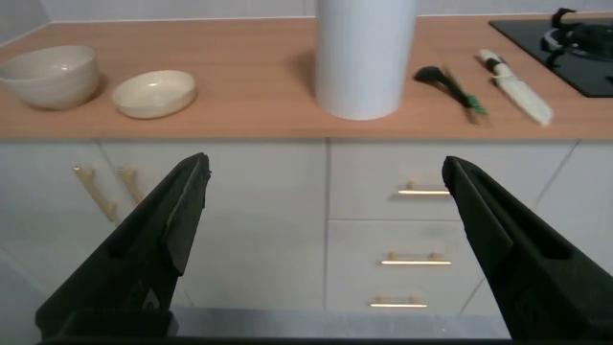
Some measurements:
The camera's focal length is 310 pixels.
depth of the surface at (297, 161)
Roughly 51.4 cm.
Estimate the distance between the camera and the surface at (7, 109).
Roughly 51.3 cm.
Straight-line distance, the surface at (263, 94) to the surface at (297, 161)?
Roughly 12.9 cm.
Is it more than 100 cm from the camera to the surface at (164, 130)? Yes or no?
No.
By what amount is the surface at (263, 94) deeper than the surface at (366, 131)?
Roughly 8.0 cm.
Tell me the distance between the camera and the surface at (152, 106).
Roughly 45.7 cm.
